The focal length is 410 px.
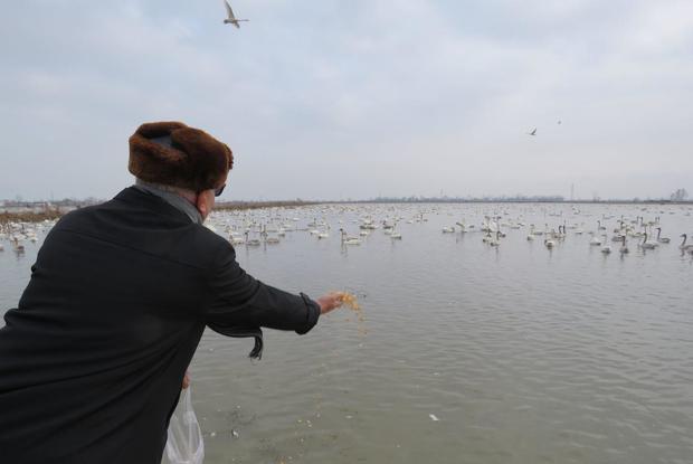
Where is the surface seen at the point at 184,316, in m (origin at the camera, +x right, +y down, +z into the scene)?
(-0.70, 0.37, 1.77)

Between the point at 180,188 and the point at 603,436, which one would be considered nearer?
the point at 180,188

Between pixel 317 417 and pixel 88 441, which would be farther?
pixel 317 417

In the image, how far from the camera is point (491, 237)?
31.3 m

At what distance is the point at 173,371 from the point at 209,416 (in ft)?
16.6

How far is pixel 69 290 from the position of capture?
5.27ft

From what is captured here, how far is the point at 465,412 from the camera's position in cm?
645

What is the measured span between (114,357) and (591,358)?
31.2 feet

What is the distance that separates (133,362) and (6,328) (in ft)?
1.76

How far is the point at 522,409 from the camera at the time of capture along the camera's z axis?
21.4 ft

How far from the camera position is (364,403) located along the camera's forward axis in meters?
6.74

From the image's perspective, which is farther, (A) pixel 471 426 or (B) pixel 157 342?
(A) pixel 471 426

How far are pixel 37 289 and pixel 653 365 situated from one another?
10.3 meters

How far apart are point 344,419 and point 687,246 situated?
27895 millimetres

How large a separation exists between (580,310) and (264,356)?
9.43 m

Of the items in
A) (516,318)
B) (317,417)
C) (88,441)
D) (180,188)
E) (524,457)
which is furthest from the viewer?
(516,318)

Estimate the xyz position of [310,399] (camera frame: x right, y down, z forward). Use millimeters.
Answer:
(-604, 2787, 6852)

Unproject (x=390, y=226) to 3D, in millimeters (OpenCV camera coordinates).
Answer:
(4744, -600, 44281)

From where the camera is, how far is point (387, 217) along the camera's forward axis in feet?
215

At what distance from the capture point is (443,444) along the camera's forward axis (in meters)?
5.64

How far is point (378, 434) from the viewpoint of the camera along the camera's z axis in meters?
5.86

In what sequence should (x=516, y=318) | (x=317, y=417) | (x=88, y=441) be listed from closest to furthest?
(x=88, y=441) → (x=317, y=417) → (x=516, y=318)

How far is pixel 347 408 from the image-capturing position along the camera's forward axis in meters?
6.56
